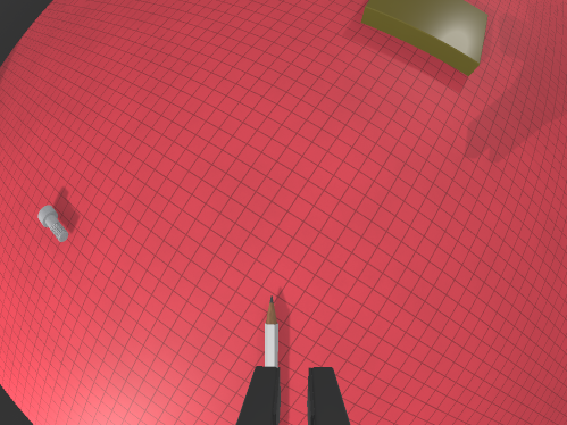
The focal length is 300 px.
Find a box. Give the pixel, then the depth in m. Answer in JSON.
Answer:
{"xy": [428, 19], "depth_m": 0.184}

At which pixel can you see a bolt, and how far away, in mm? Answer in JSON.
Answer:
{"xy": [51, 222], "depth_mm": 179}

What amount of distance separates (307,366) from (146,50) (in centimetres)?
27.8

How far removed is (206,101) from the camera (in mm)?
200

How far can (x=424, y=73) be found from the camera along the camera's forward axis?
0.647 ft

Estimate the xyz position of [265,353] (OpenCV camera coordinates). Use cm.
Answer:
(-1.2, 8.6, 16.5)

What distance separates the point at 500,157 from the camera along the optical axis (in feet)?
0.603

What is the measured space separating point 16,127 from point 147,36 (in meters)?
0.168

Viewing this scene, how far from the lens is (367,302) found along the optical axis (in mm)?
172

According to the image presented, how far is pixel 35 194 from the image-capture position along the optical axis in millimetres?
198

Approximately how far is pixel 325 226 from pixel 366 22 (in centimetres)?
17.3

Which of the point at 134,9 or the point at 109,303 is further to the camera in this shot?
the point at 134,9

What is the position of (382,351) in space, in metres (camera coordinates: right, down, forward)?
(0.063, 0.088, 0.166)

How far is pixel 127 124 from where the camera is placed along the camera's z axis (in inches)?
7.91

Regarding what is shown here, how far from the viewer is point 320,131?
0.192 m

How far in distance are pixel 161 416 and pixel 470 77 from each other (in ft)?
1.180

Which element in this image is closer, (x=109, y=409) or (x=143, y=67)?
(x=109, y=409)

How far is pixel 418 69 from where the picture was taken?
0.198 m
